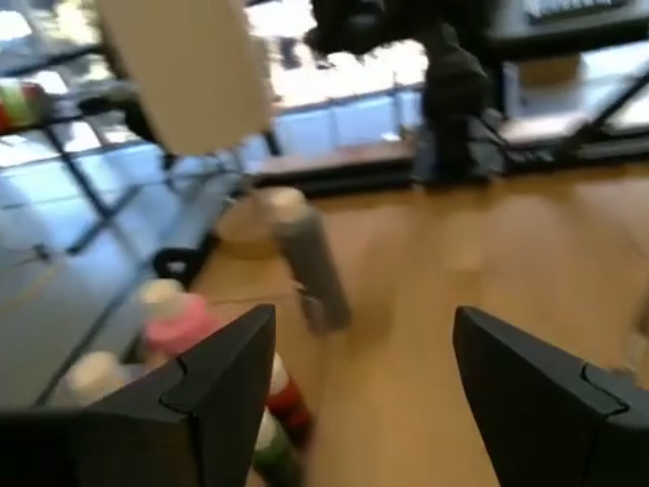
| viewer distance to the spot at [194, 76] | 48.6 cm |
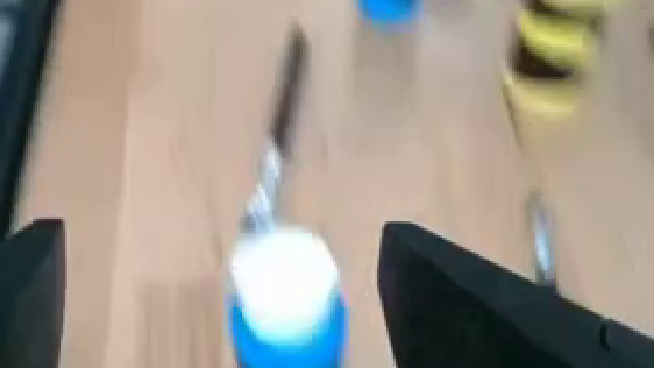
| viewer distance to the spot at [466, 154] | 36.2 cm |
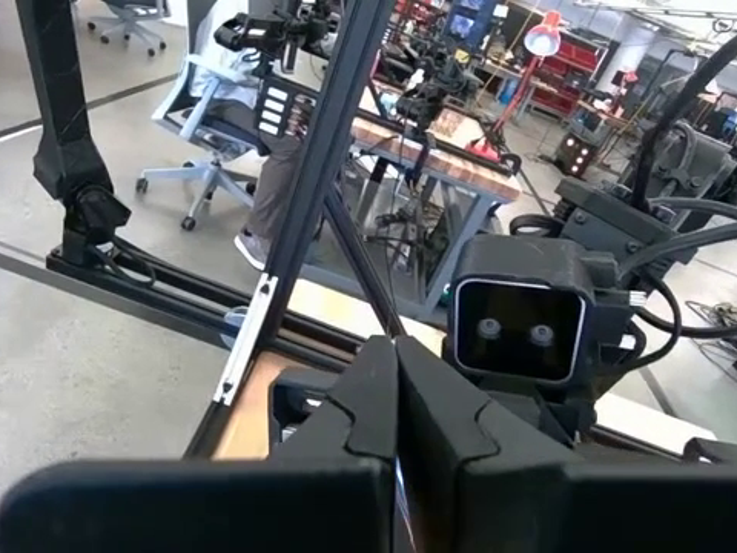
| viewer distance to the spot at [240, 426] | 52.1 cm |
